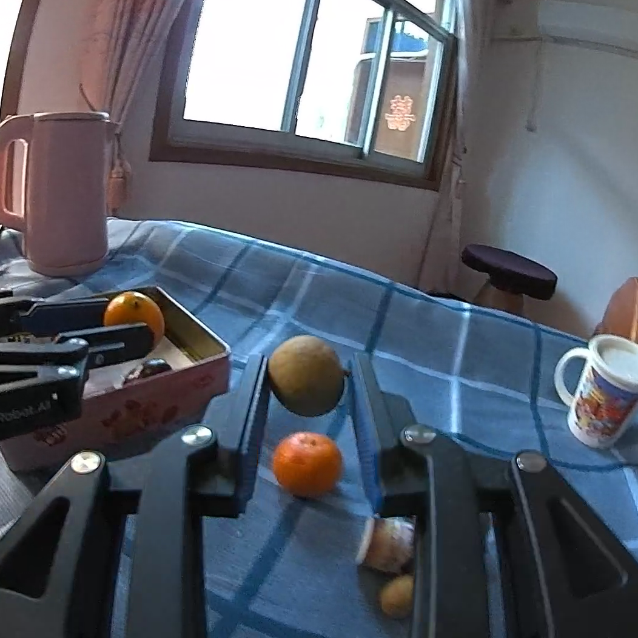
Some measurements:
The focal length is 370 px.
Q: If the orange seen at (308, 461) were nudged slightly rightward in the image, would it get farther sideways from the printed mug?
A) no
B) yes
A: A) no
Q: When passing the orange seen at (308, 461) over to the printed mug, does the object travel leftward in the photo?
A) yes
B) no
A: B) no
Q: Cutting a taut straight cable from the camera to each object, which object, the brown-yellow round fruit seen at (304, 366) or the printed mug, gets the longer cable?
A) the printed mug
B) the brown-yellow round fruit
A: A) the printed mug
